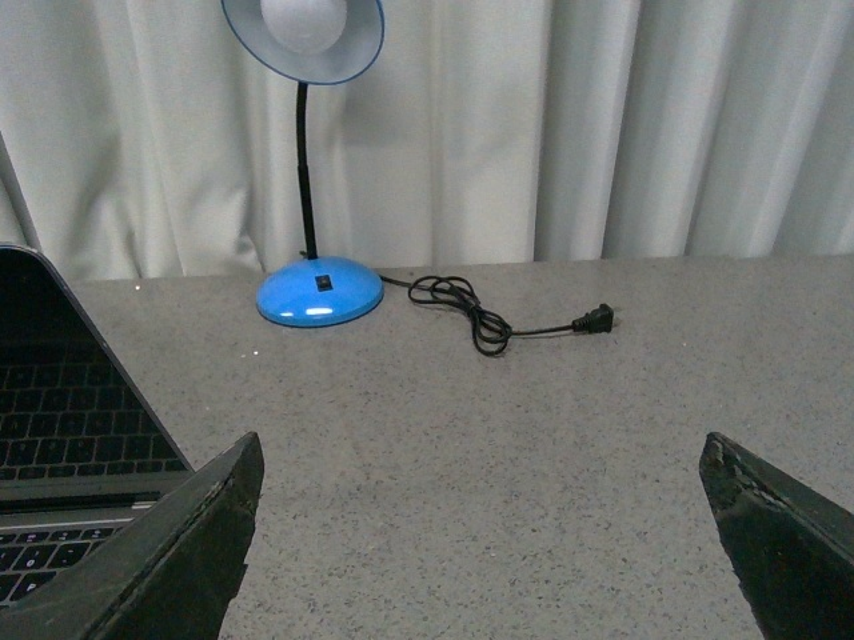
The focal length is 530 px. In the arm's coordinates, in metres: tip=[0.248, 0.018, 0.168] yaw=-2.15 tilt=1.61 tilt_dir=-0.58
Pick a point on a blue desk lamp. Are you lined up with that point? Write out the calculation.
Blue desk lamp: pixel (312, 40)
Where the gripper would land if it went straight down: below the image
Error right in the image ~ -0.087 m
Error up in the image ~ 0.346 m
Image right, in the arm's axes = (cos(yaw), sin(yaw)) = (cos(-2.15), sin(-2.15)) = (-0.547, -0.837)
Image up, in the arm's axes = (-sin(yaw), cos(yaw)) = (0.837, -0.547)
Move = error right * image right + error up * image up = -0.087 * (-0.547, -0.837) + 0.346 * (0.837, -0.547) = (0.337, -0.116) m
Target = tip + move = (0.248, 0.018) + (0.337, -0.116) = (0.585, -0.098) m
Length of the move = sqrt(0.337**2 + (-0.116)**2) = 0.356 m
Lined up (within 0.02 m)? 0.356 >= 0.02, so no
